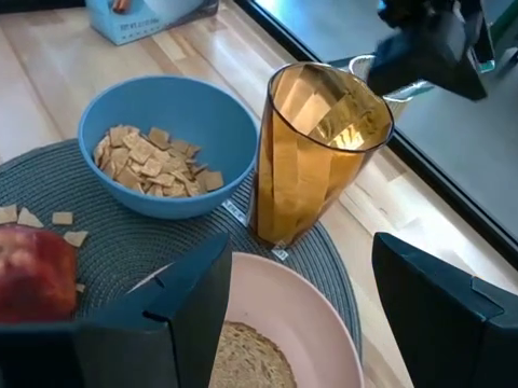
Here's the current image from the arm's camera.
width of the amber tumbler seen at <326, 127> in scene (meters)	0.075
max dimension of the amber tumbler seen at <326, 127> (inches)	5.1
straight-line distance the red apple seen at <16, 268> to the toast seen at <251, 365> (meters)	0.173
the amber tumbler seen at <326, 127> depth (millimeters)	281
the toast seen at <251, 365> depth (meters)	0.270
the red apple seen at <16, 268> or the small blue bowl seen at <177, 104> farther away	small blue bowl
